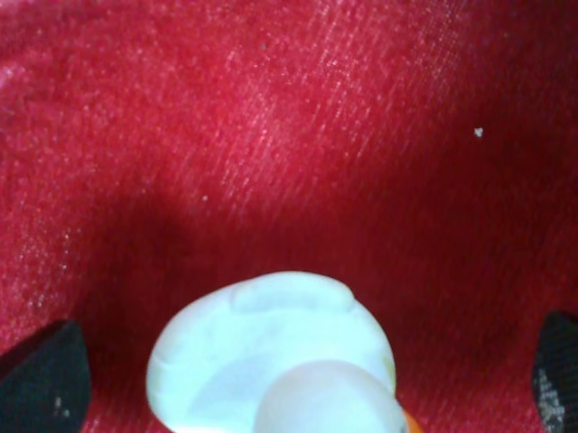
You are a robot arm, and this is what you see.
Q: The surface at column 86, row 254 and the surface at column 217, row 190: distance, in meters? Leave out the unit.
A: 0.03
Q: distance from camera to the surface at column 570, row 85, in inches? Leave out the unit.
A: 5
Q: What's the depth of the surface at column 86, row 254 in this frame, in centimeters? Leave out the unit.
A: 12
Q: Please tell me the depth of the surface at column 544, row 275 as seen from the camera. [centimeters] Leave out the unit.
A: 13
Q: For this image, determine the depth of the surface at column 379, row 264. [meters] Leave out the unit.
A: 0.13
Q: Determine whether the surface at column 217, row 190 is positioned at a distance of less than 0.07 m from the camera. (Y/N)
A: N
